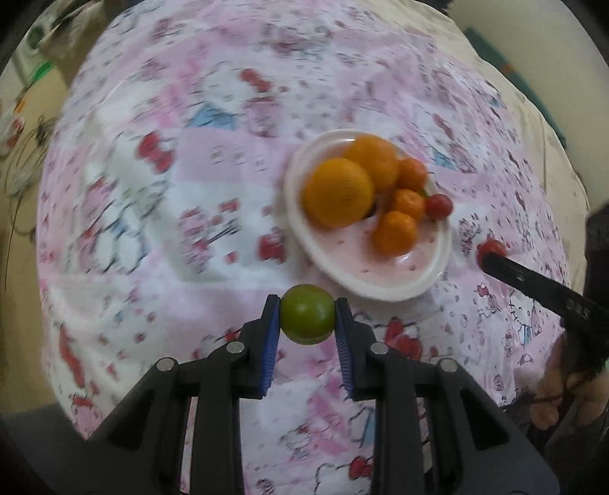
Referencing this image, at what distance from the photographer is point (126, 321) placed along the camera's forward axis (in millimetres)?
133

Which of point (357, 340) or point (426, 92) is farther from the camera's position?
point (426, 92)

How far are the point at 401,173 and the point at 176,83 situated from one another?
0.28 metres

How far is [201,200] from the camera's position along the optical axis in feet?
0.60

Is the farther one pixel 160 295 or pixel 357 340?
pixel 160 295

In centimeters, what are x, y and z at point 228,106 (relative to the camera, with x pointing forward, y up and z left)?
(21.4, 15.0, 8.4)

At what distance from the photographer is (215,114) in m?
0.21

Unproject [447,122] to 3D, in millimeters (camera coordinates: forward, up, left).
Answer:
(334, 225, -262)

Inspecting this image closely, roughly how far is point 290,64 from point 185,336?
14.19 inches

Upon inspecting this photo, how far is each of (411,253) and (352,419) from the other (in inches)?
7.31

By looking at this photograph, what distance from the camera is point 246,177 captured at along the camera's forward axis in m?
0.20

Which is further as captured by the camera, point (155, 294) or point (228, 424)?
point (155, 294)

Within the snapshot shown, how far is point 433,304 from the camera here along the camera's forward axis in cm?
22.9

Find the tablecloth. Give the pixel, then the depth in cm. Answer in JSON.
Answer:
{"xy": [159, 213], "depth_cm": 16.6}

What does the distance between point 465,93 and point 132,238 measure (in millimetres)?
738

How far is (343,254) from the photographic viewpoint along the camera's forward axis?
8.78 inches

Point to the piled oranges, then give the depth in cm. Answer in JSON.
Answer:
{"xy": [338, 192], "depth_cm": 18.7}

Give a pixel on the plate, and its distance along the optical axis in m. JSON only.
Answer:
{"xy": [384, 283], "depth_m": 0.213}

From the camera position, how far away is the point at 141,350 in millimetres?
134

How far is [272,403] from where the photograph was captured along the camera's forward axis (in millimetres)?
159
